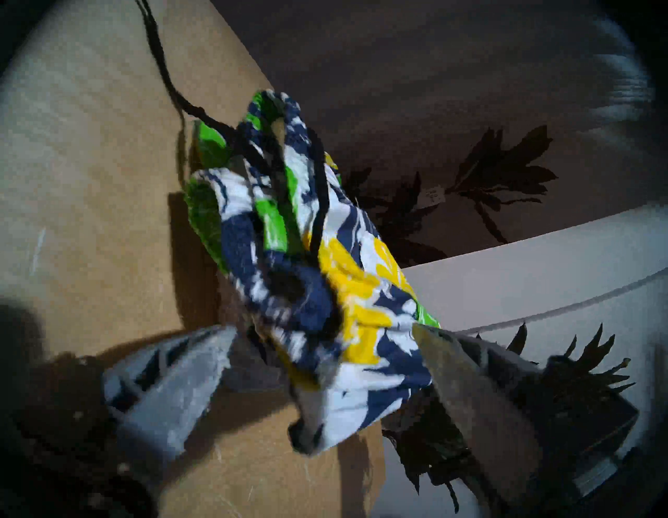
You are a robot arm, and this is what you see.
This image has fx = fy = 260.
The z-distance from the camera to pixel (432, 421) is 762 millimeters.
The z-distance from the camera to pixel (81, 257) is 93 millimeters.
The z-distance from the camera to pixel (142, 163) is 133 millimeters.
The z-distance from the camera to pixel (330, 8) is 594 millimeters.
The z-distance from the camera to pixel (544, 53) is 691 millimeters.
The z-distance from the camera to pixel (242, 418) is 161 millimeters.
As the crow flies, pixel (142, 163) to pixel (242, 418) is 174 millimeters.
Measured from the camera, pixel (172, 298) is 136 millimeters away.
